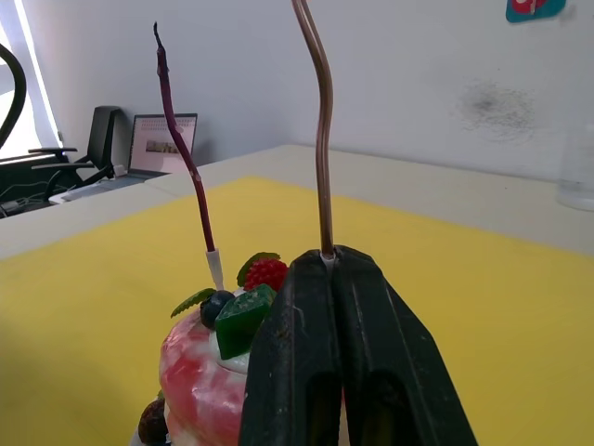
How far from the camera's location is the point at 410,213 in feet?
1.43

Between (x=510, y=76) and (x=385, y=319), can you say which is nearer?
(x=385, y=319)

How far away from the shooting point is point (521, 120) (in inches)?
20.40

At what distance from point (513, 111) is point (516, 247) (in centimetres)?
27.5

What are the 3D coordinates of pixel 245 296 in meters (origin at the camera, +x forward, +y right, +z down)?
(0.117, -0.017, 0.025)

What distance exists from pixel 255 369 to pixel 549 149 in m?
0.59

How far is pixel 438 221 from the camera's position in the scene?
1.339 feet

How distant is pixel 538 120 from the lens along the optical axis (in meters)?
0.50

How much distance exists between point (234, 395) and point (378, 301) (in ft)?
0.21

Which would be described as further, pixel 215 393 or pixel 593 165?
pixel 593 165

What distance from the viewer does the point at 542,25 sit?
1.529ft

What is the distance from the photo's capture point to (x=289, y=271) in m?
0.09

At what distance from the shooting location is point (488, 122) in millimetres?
549

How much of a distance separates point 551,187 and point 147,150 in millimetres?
1165

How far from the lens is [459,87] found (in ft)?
1.84

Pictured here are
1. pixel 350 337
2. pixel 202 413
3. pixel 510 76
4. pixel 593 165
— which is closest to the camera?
pixel 350 337

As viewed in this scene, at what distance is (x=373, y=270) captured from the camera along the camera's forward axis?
0.08 metres

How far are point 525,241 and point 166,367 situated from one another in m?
0.36

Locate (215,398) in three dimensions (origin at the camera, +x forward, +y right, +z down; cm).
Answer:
(10.9, -2.4, 5.4)

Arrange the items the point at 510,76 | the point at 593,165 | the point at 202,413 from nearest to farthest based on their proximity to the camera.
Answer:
the point at 202,413
the point at 593,165
the point at 510,76

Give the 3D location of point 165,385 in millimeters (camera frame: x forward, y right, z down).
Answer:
(122, -44, 56)

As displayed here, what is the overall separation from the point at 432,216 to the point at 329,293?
0.39 metres
